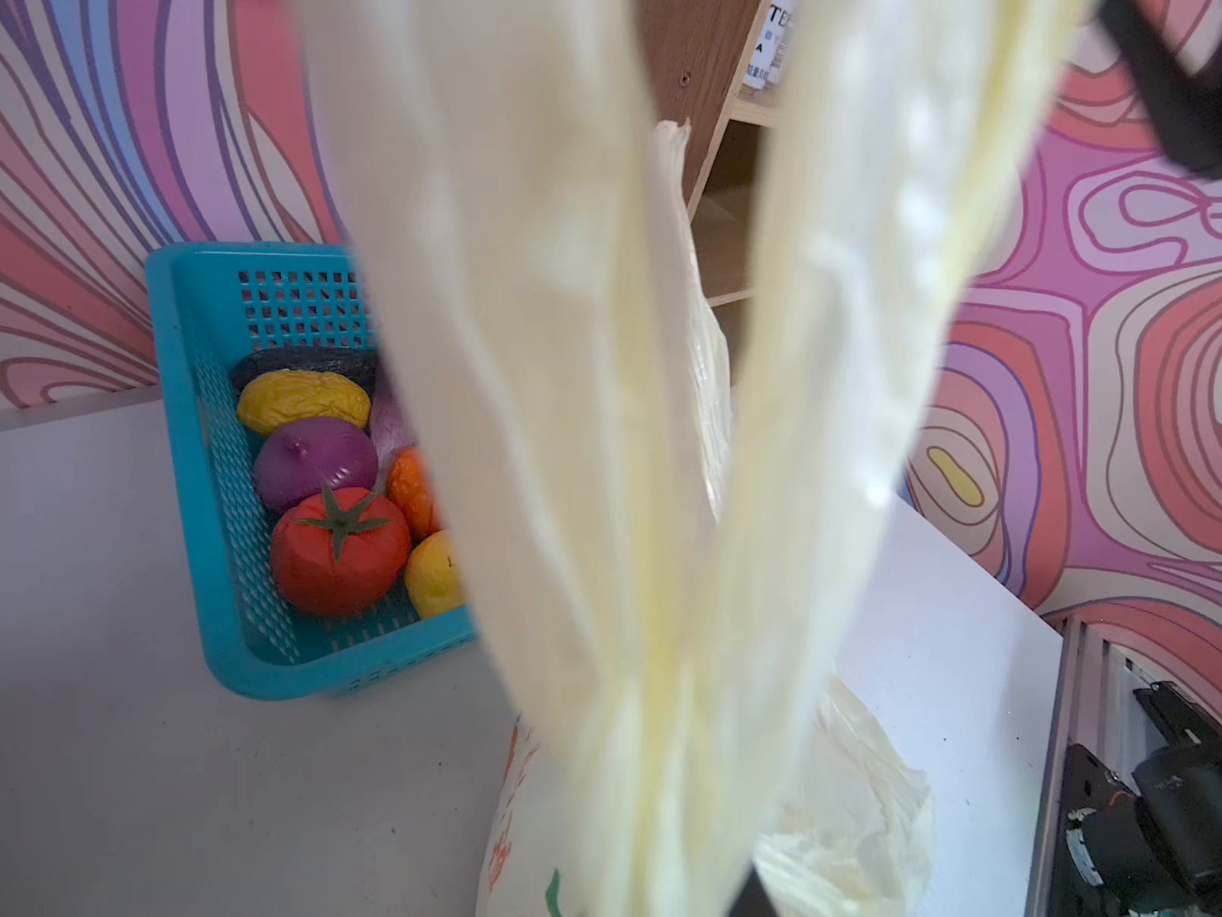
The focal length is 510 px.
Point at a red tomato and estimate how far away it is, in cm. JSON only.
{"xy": [341, 539], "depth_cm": 31.5}
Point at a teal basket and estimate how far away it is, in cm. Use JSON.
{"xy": [250, 297], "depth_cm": 41.3}
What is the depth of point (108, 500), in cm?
34.3
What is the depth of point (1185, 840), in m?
0.345
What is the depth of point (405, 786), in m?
0.297
